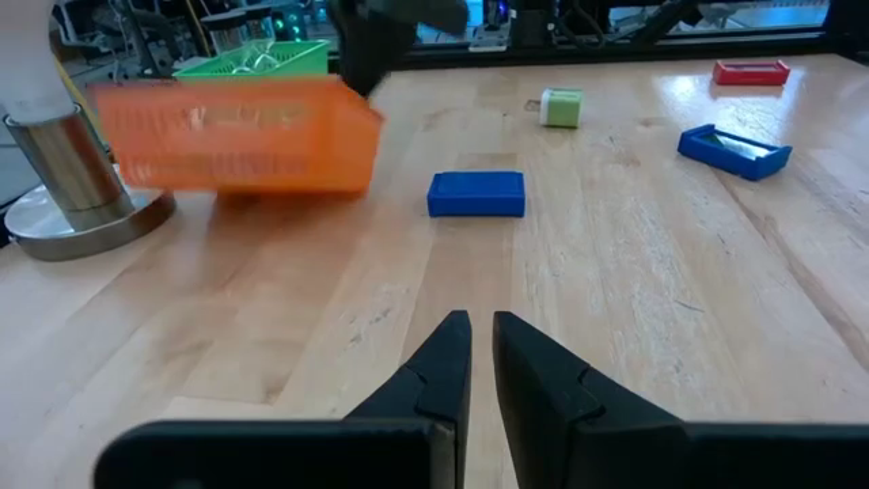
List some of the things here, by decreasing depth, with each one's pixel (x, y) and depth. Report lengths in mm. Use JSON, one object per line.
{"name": "green plastic basket", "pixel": [304, 57], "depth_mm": 480}
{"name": "red plastic box", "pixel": [775, 72], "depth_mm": 437}
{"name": "green and white block", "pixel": [561, 107], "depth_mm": 384}
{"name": "blue rectangular block", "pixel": [750, 159], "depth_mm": 290}
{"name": "blue rectangular block", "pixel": [454, 193], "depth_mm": 280}

